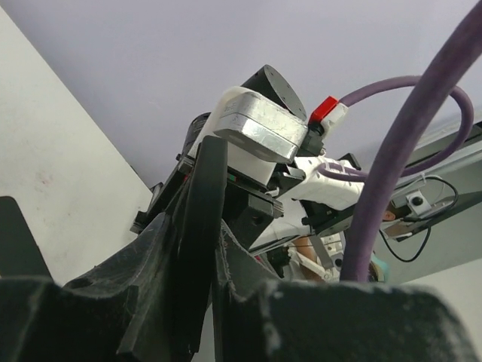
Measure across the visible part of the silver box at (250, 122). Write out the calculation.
Actual span ≈ 4.7 cm
Edge pixels: (225, 108), (297, 147)
Span in pixels = sqrt((297 - 225)^2 + (147 - 108)^2) = 82 px
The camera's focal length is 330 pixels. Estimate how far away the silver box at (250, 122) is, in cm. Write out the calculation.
Depth = focal length * actual span / span in pixels = 330 * 4.7 / 82 = 18.9 cm
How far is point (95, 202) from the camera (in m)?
0.63
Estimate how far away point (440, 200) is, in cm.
78.2
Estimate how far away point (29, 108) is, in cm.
58.3
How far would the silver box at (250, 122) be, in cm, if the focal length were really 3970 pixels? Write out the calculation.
Depth = focal length * actual span / span in pixels = 3970 * 4.7 / 82 = 227.5 cm
